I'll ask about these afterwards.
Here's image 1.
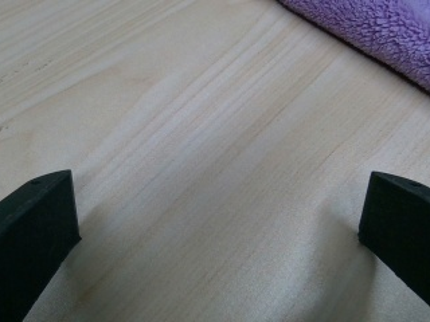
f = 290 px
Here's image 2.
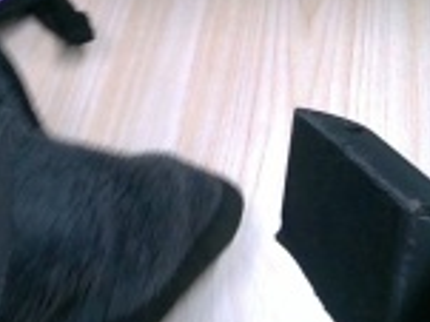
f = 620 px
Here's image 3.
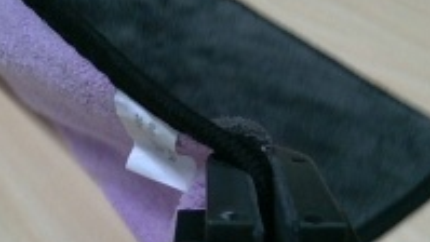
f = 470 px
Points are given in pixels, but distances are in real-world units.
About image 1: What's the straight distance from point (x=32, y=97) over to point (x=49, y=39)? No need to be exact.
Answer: 3 centimeters.
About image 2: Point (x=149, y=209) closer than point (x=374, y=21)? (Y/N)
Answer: Y.
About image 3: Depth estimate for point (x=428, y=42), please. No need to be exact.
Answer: 32 centimeters.
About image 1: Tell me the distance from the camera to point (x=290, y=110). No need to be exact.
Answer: 12 centimeters.
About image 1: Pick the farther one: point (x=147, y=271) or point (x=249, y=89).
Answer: Point (x=249, y=89).
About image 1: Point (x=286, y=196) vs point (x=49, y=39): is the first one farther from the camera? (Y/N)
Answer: N.
